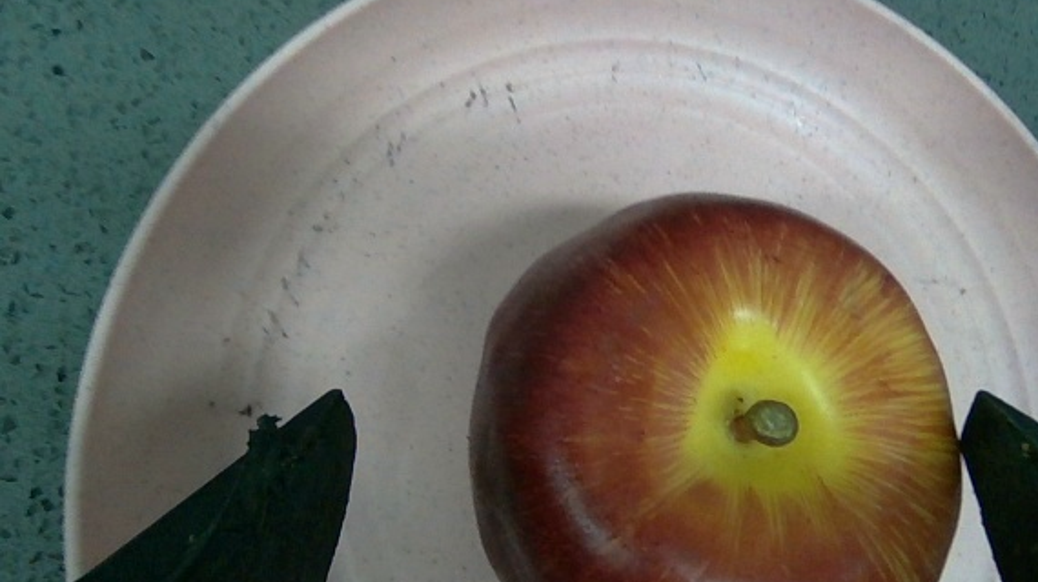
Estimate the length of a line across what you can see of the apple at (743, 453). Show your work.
Real size ≈ 6.8 cm
Edge pixels: (470, 453), (956, 453)
Apparent size = 956 - 470 = 486 px
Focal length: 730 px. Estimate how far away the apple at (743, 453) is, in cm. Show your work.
Distance from the camera = focal length * real size / apparent size = 730 * 6.8 / 486 = 10.2 cm
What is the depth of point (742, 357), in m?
0.098
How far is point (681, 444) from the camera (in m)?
0.094
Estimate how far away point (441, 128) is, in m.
0.166
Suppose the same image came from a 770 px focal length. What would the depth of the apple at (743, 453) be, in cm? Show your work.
Distance from the camera = focal length * real size / apparent size = 770 * 6.8 / 486 = 10.8 cm
